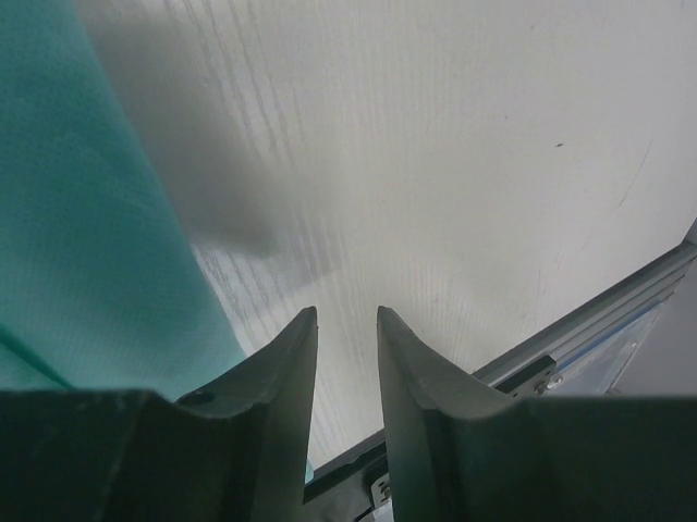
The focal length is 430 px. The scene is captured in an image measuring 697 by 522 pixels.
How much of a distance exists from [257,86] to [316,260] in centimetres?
7.0

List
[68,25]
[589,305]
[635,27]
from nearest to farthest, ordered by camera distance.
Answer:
[68,25] < [635,27] < [589,305]

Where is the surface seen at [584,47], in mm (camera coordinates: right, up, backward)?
(96, 90, -171)

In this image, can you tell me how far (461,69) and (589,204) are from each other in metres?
0.155

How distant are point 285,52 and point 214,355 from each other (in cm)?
10.8

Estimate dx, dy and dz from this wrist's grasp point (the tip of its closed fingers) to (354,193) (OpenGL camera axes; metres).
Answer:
(0.003, 0.045, -0.006)

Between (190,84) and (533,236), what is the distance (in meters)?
0.201

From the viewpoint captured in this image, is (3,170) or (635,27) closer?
(3,170)

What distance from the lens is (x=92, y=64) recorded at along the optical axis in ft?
0.300

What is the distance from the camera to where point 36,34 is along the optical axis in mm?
83

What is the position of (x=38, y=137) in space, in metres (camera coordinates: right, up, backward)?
(-0.068, 0.028, -0.092)

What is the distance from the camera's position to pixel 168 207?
0.394ft

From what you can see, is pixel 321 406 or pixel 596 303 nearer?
pixel 321 406

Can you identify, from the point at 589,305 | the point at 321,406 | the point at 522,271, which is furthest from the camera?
the point at 589,305

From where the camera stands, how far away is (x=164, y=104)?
0.349 ft

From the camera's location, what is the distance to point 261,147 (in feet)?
0.416

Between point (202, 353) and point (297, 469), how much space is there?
7.7 centimetres

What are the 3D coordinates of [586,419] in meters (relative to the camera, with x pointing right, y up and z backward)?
(0.018, -0.012, -0.032)

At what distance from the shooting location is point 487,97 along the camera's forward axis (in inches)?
6.32

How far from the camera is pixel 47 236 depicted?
104mm

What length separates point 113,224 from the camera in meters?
0.111

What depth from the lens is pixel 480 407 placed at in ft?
0.222

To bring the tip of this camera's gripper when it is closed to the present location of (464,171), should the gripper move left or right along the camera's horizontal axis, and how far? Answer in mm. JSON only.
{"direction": "right", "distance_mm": 50}

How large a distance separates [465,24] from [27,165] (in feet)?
0.427

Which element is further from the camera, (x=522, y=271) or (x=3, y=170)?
(x=522, y=271)

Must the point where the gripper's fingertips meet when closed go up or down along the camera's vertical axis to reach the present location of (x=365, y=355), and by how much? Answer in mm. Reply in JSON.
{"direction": "down", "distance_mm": 29}

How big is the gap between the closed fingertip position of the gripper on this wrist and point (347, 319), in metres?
0.050
